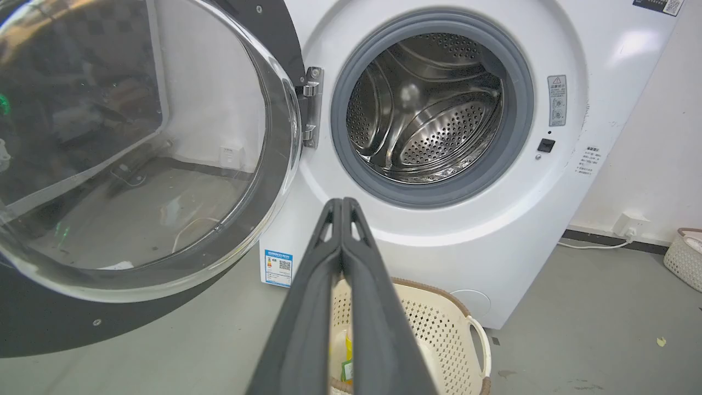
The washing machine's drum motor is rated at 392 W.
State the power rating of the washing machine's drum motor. 392 W
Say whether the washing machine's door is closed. No, it's open.
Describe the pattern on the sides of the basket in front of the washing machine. Rows of small holes
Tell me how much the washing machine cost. The photo doesn't show what the washing machine cost, so I can't tell.
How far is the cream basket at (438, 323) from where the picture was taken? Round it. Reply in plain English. The cream basket at (438, 323) sits about 0.58 m away.
